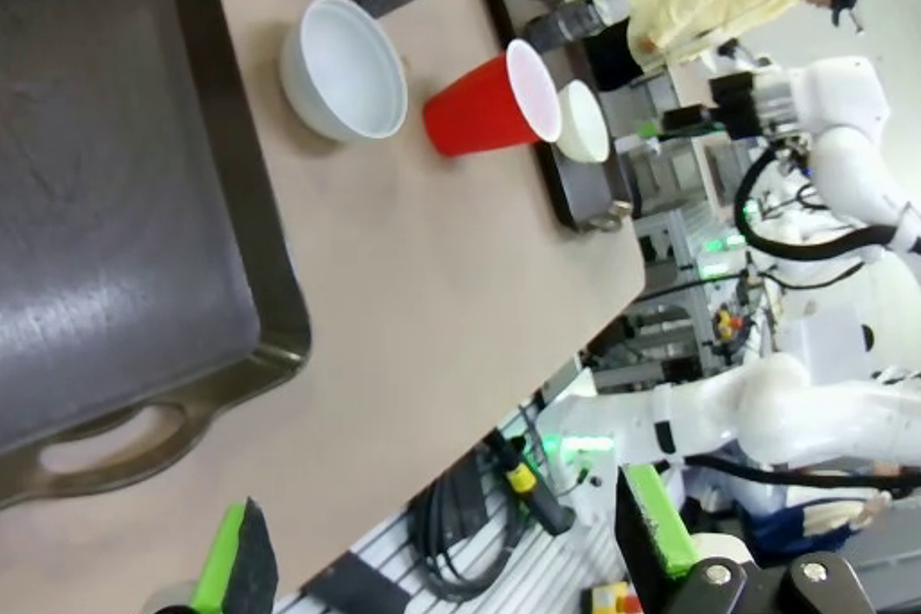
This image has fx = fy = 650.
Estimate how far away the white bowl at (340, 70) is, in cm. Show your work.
Physical size ≈ 10.7 cm
Opposite edges: (304, 13), (379, 137)
Apparent size = sqrt((379 - 304)^2 + (137 - 13)^2) = 145 px
Depth = focal length * physical size / apparent size = 650 * 10.7 / 145 = 48.0 cm
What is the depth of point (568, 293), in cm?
75.5
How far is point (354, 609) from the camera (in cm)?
56.2
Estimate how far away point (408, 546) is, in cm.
64.4
